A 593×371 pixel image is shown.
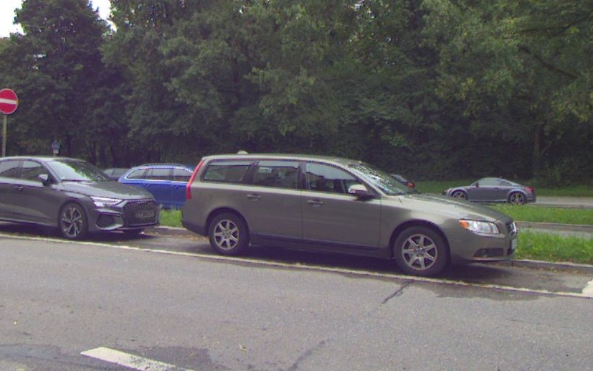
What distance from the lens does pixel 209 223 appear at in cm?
1077

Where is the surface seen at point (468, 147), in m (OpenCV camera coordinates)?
(11.28, -2.54, 50.94)

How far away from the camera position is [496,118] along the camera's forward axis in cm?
4517

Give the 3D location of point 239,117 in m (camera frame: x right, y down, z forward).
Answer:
(-3.81, -4.33, 46.80)

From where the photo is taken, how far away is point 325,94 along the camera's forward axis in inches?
1864

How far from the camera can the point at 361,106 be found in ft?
156

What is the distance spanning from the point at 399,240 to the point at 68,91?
151ft

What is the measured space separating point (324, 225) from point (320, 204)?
0.28m

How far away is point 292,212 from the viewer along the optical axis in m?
10.2

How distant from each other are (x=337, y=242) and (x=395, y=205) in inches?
37.3

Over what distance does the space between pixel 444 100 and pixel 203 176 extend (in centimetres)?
3853

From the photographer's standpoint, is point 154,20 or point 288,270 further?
point 154,20

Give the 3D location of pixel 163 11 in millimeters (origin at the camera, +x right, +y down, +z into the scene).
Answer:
(-9406, -11855, 48982)

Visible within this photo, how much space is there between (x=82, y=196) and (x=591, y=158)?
4061cm

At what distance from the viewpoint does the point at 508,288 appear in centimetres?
849

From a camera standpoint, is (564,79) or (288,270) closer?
(288,270)

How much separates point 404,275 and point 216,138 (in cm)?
4052

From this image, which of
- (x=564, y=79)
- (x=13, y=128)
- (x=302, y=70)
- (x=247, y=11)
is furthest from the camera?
(x=13, y=128)

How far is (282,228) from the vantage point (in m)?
10.3

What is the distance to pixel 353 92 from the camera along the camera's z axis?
4898cm

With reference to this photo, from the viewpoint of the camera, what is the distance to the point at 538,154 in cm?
4858

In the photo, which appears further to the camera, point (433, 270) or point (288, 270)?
point (433, 270)

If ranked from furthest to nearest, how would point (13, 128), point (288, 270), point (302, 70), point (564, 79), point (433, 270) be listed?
point (13, 128), point (302, 70), point (564, 79), point (433, 270), point (288, 270)
